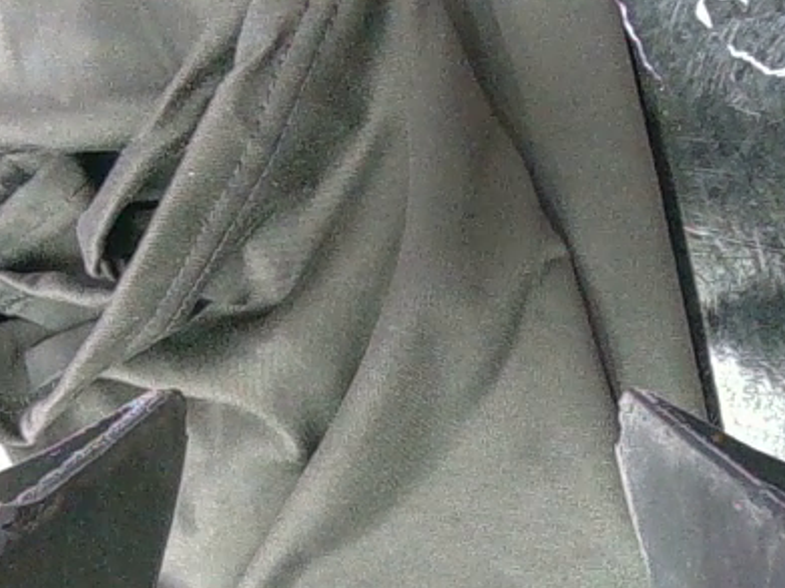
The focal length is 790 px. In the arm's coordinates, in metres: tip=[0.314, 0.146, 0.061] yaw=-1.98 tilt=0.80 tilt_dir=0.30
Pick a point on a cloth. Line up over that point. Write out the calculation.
Cloth: at (225, 167)
Where the gripper would land: (478, 358)
Error right in the image ≈ -0.046 m
Error up in the image ≈ 0.042 m
Image right, in the arm's axes = (cos(yaw), sin(yaw)) = (cos(-1.98), sin(-1.98)) = (-0.398, -0.917)
Image up, in the arm's axes = (-sin(yaw), cos(yaw)) = (0.917, -0.398)
Move = error right × image right + error up × image up = -0.046 × (-0.398, -0.917) + 0.042 × (0.917, -0.398) = (0.057, 0.025) m
Target = tip + move = (0.314, 0.146) + (0.057, 0.025) = (0.371, 0.171) m
Length of the move = √(0.057² + 0.025²) = 0.062 m
Already lined up (within 0.02 m)? 0.062 ≥ 0.02, so no
